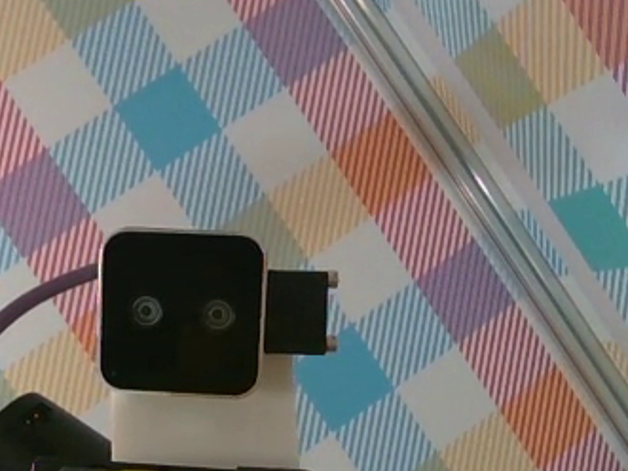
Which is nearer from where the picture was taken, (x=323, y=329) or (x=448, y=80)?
(x=323, y=329)

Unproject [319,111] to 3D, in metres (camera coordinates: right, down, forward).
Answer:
(0.003, -0.139, 0.874)

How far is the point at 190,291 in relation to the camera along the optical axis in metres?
0.184

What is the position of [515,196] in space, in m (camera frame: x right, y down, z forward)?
(0.214, -0.040, 0.863)

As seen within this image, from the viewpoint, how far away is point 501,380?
884mm

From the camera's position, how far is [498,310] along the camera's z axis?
0.894m

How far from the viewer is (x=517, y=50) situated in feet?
2.388

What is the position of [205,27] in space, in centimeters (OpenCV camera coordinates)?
(-12.3, -23.3, 85.6)

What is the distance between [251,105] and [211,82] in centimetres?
5.1

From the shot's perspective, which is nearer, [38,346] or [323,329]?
[323,329]

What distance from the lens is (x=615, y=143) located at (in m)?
0.690

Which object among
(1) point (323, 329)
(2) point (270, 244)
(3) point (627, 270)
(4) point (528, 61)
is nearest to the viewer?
(1) point (323, 329)

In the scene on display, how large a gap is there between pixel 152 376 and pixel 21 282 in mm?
650

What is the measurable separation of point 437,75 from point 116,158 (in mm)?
360

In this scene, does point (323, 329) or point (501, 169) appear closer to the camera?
point (323, 329)

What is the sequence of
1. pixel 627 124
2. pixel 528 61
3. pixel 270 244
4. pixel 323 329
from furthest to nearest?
pixel 270 244 > pixel 528 61 > pixel 627 124 > pixel 323 329

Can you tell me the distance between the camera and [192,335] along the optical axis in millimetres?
183

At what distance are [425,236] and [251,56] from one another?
0.284 meters

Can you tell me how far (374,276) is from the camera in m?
0.864

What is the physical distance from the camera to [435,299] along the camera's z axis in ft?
2.878

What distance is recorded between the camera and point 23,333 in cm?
76.4

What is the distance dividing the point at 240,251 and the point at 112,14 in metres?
0.723

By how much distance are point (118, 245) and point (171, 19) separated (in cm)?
71.8
